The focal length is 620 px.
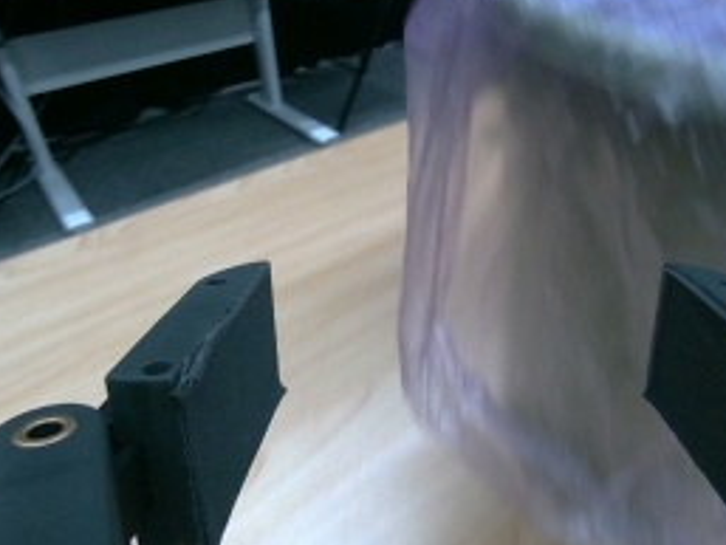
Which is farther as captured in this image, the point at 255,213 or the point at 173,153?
the point at 173,153

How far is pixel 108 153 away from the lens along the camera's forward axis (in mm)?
2019

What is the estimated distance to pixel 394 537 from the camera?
250mm

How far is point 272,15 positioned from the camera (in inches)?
88.23

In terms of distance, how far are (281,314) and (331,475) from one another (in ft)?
0.385

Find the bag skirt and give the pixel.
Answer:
(555,326)

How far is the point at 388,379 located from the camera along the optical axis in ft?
1.054

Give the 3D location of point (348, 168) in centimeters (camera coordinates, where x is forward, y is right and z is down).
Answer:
(51.2, -1.0, -8.6)

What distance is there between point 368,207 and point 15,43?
5.312ft

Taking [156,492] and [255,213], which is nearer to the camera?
[156,492]

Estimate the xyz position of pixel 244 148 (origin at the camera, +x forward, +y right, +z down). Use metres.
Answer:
(2.019, -0.374, -0.396)

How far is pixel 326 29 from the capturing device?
2.390 meters

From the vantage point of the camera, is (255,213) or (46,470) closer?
(46,470)

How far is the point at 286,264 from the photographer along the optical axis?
0.408 m

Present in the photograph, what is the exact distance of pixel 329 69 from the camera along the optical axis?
2521 millimetres

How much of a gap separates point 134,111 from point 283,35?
602mm

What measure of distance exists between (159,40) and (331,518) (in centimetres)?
190.7

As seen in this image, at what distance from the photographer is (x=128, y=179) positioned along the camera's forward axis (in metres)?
1.885
